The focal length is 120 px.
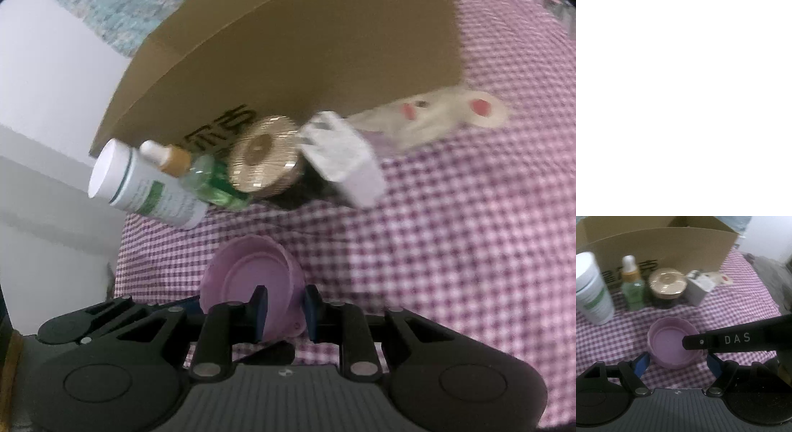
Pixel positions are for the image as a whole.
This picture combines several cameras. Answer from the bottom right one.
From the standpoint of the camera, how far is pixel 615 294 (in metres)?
0.186

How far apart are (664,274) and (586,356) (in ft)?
0.559

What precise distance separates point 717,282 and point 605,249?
216 mm

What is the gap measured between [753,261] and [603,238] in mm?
1509

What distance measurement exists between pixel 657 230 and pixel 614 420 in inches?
7.12

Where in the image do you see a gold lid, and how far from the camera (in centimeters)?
(668, 283), 16.7 centimeters

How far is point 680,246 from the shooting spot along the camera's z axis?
160 mm

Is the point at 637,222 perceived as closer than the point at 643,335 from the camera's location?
No

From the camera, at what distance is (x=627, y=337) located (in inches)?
6.45

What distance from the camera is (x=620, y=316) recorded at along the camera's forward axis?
17.5 centimetres

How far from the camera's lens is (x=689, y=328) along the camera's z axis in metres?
0.154

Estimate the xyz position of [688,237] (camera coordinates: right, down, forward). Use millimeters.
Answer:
(9, -126, 149)

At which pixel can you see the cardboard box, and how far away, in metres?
(661, 244), 0.145 metres

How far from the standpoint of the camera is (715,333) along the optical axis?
4.08 inches

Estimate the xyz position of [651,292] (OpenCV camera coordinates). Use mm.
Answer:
(-46, -44, 169)

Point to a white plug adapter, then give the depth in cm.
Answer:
(698, 289), 17.7 cm

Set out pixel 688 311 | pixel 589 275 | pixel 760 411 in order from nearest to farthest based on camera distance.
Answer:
pixel 760 411 → pixel 589 275 → pixel 688 311

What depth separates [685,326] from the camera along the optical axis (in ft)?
0.508

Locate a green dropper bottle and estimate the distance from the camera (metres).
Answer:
[632,287], 0.139 metres

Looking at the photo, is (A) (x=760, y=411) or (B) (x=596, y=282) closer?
(A) (x=760, y=411)

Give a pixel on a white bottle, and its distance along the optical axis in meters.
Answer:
(585, 289), 0.093 meters

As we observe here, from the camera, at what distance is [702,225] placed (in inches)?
9.23
